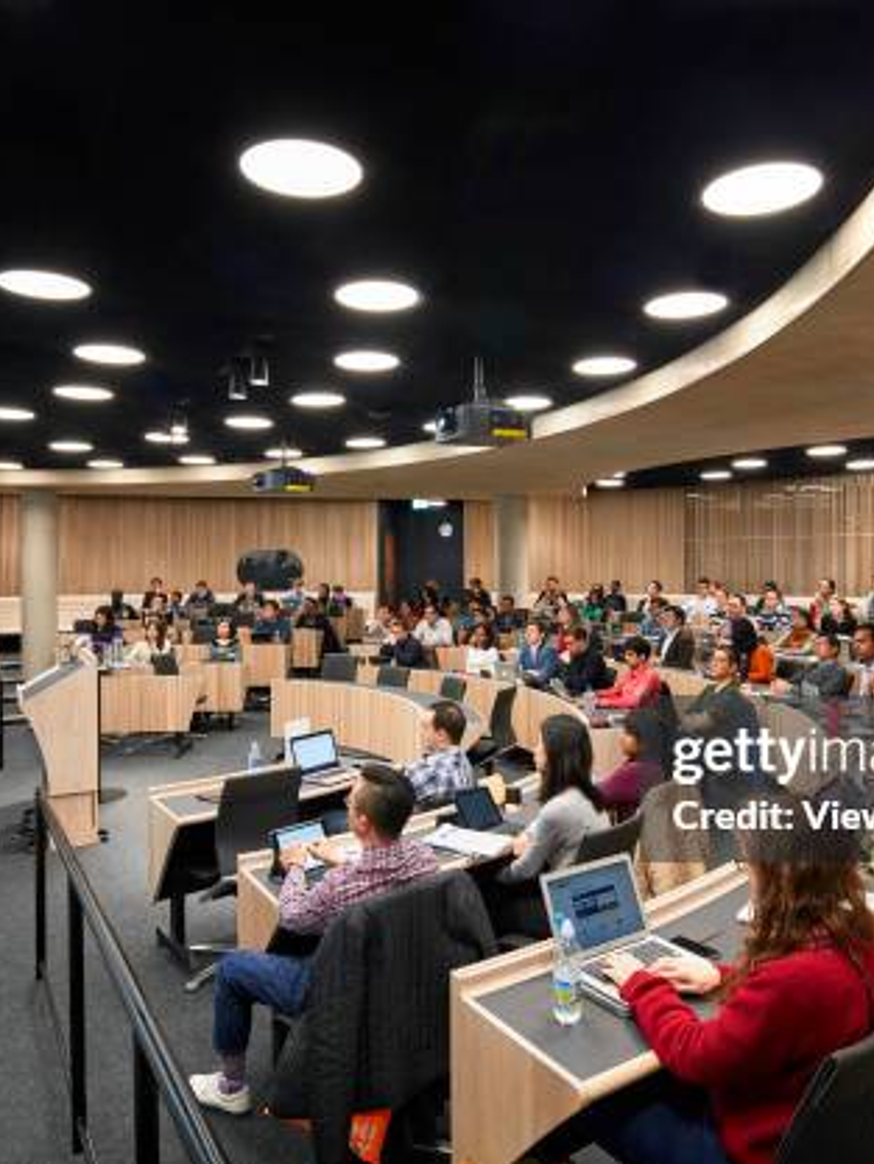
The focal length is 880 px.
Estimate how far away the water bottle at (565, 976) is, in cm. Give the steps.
Edges: (563, 913), (569, 1026)
Physical size ≈ 30.9 cm
Size in the image = √((569 - 563)² + (1026 - 913)²) = 113 px
Distance from the camera = focal length · physical size / size in the image = 880 · 30.9 / 113 = 240.6 cm
